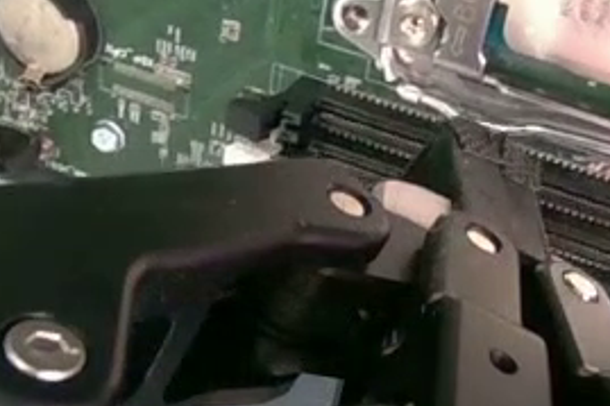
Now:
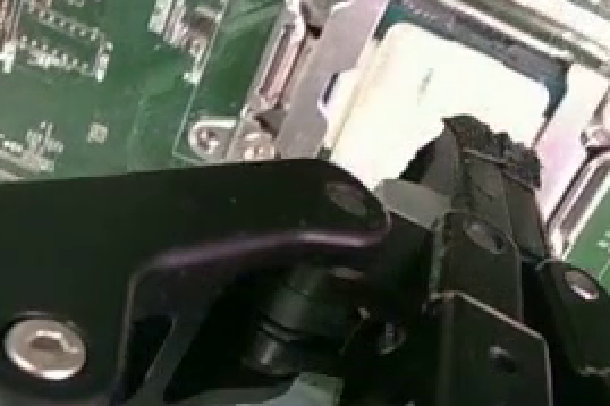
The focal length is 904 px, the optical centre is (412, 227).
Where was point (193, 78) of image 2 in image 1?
out of view
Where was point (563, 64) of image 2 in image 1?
out of view
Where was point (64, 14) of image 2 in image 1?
out of view
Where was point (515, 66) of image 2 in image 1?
out of view
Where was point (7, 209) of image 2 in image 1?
on the gripper
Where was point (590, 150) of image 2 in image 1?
out of view
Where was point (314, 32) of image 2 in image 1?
out of view
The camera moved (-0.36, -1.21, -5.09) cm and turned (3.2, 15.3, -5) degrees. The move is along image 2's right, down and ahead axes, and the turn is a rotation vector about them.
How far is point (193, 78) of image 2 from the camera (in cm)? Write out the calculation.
In image 1: out of view, so can't triangulate
Estimated depth: about 20.9 cm
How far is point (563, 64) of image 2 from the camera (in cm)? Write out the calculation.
In image 1: out of view, so can't triangulate
Estimated depth: about 19.4 cm
